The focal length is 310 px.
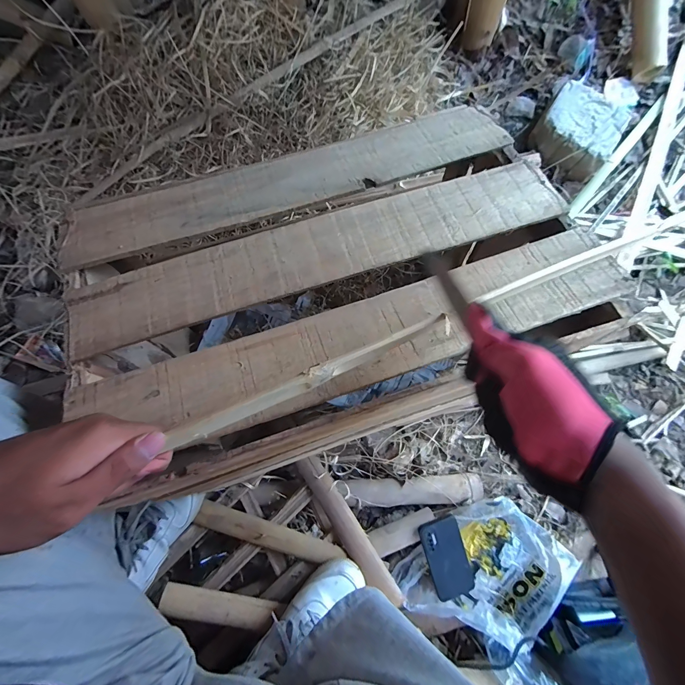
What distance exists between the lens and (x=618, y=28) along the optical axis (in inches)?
37.07

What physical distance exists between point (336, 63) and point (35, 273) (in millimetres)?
904

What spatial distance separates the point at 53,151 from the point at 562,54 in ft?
4.74

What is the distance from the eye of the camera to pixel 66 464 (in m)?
0.19

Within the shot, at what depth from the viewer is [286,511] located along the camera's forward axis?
58.8cm

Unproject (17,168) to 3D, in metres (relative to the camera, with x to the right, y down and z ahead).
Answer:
(-0.856, -0.458, 0.823)

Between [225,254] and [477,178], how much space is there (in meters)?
0.33

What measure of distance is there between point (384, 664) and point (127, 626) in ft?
0.93

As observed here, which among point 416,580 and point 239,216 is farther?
point 416,580

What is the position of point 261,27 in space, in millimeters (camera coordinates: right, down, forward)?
(-195, -756, 749)

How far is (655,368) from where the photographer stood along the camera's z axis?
76.7cm

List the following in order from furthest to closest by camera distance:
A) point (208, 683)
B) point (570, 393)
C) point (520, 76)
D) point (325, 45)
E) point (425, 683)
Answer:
point (520, 76) → point (325, 45) → point (208, 683) → point (425, 683) → point (570, 393)

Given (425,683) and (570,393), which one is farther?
(425,683)

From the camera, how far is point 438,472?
26.17 inches

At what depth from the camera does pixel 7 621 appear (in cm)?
26.5

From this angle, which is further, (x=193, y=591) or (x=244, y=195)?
(x=193, y=591)

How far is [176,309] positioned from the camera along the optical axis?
1.108 ft

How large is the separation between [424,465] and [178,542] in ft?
1.63

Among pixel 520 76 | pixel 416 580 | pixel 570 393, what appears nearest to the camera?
pixel 570 393

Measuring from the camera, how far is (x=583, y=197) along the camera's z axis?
31.54 inches

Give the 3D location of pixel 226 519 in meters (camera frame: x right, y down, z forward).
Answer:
(-0.217, 0.332, 0.586)

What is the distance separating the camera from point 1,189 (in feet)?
2.60

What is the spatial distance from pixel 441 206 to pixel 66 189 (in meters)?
0.91
